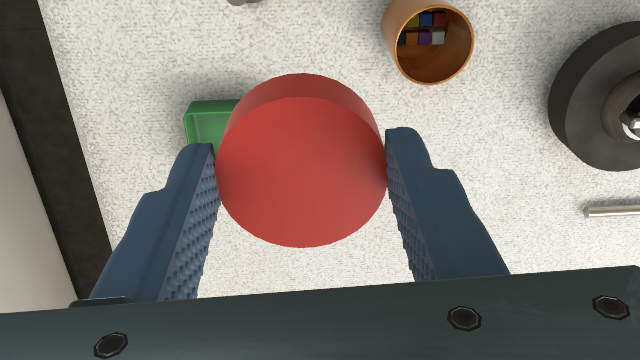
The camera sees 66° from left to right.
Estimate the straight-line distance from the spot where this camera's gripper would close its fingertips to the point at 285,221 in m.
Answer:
0.021

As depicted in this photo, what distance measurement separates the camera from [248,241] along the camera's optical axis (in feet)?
2.540

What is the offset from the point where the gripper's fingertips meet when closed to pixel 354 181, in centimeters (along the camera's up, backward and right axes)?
(-0.6, 0.3, 1.7)

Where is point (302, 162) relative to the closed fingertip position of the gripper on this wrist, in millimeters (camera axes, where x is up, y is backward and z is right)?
(0, 7, 1)

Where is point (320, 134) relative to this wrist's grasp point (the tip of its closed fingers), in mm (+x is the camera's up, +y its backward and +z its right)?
(8, 12, 6)

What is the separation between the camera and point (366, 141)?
153 mm

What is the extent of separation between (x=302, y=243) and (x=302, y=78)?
5.6cm

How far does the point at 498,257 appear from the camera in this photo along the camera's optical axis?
3.94 inches

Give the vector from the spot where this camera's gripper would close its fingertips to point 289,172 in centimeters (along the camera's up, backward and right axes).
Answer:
(-0.4, 0.5, -0.4)

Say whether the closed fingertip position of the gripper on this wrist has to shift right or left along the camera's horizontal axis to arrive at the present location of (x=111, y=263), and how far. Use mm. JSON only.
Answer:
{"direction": "left", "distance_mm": 39}

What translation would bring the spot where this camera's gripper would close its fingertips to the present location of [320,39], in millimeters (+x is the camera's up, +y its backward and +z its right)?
(170, -457, 7)

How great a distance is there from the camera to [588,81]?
0.589 meters

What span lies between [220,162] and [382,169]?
0.051 metres

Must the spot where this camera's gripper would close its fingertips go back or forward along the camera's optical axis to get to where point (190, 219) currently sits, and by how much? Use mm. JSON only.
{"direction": "back", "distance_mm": 38}

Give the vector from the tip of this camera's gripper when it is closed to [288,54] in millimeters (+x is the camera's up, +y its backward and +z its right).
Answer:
(153, -465, -34)

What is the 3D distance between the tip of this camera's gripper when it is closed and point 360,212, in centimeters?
2.6

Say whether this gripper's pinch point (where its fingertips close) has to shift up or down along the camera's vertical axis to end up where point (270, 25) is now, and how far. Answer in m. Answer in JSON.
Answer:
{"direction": "up", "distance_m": 0.184}

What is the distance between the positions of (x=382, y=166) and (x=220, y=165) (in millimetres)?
51

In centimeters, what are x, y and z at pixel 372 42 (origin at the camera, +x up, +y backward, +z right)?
(17.4, -62.6, 6.6)

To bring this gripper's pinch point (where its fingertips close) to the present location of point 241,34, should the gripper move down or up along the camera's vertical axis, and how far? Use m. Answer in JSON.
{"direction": "up", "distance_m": 0.174}
